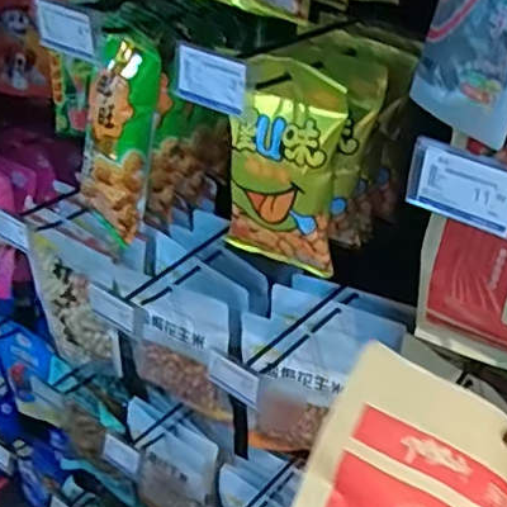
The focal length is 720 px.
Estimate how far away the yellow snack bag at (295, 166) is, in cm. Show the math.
Edges: (293, 59), (275, 260)
True size ≈ 18.8 cm
Apparent size = √((293 - 275)² + (260 - 59)²) = 202 px
Distance = focal length · true size / apparent size = 720 · 18.8 / 202 = 67.0 cm
